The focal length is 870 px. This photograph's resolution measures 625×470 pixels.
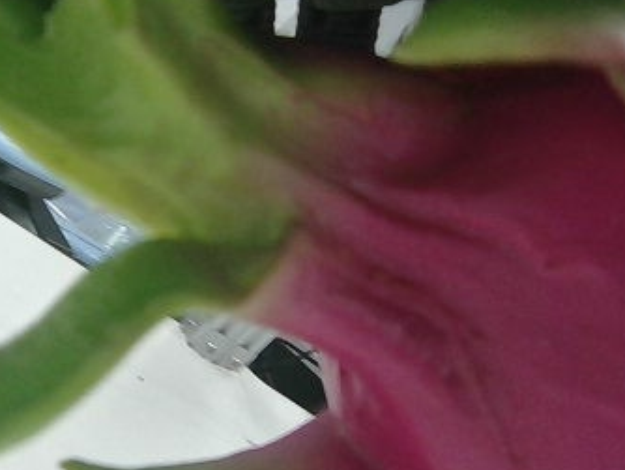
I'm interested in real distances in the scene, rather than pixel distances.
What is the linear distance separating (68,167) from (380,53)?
1.55 inches

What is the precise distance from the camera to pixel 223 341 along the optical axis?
74.2cm

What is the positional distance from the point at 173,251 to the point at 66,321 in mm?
15

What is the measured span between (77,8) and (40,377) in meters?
0.041

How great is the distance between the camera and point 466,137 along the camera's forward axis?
0.097 meters

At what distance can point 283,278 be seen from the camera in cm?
9.8

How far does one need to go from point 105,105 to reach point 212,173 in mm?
14

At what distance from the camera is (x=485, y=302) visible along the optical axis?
0.100m

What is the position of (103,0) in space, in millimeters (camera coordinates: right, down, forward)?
(-21, -24, 85)

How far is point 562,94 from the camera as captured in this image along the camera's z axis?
0.313 feet

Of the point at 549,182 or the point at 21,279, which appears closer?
the point at 549,182

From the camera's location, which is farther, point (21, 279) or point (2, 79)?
point (21, 279)

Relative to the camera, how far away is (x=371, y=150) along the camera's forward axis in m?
0.097

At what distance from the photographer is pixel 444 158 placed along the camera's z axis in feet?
0.318

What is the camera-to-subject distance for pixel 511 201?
95mm

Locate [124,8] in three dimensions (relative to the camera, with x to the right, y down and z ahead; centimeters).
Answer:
(-1.9, -2.3, 8.5)

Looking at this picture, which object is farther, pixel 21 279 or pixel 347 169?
pixel 21 279

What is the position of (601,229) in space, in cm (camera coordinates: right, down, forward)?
(3.1, -0.1, 9.5)

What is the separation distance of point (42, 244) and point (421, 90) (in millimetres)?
589

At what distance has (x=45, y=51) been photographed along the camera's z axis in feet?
0.294

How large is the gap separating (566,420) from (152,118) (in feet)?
0.193
